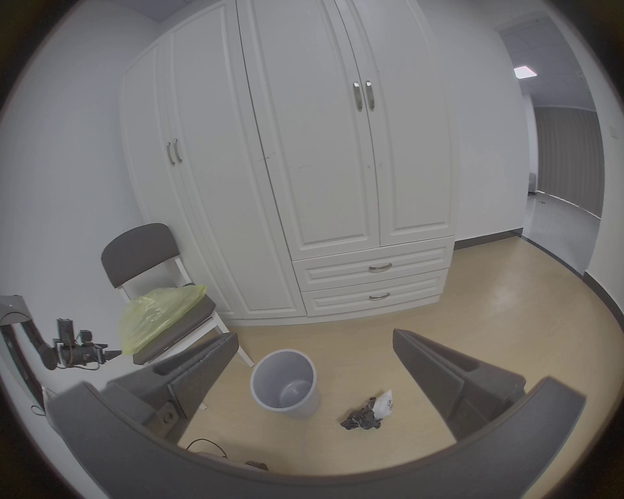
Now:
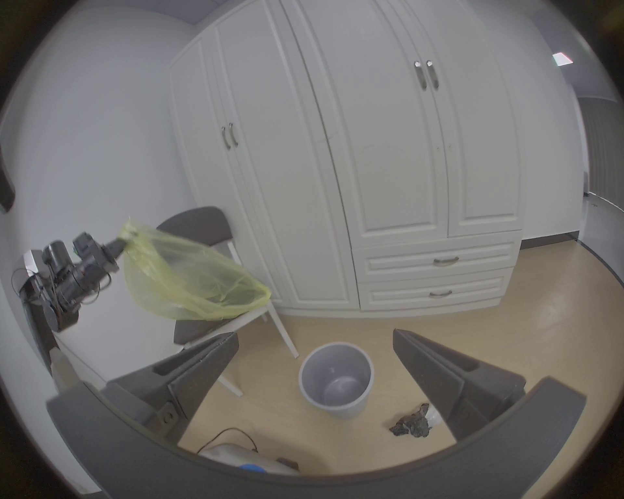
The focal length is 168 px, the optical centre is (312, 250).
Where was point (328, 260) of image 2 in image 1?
[271, 272]
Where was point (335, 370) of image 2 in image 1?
[286, 375]
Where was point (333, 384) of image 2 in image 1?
[288, 388]
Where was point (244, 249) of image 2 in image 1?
[192, 264]
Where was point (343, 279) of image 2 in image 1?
[287, 289]
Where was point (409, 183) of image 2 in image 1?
[341, 200]
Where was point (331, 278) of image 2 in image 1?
[276, 288]
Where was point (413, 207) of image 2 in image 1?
[346, 222]
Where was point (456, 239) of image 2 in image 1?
[389, 248]
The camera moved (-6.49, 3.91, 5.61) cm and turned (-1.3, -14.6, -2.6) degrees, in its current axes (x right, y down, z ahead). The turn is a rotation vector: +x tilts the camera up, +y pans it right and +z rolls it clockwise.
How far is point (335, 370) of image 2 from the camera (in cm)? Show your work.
Match in image 1: (286, 375)
Lens distortion: too large to triangulate
Depth by eye ≈ 56.8 cm
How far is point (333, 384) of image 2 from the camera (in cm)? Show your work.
Match in image 1: (288, 388)
Lens distortion: too large to triangulate
Depth by eye ≈ 57.6 cm
